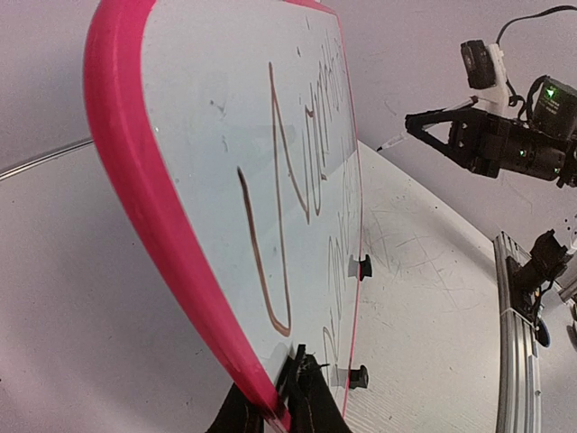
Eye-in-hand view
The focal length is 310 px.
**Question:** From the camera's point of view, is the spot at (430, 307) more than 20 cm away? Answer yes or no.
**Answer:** Yes.

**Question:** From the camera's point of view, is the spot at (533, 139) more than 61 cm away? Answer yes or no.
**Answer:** No.

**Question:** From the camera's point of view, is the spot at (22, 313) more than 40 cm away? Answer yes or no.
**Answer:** No.

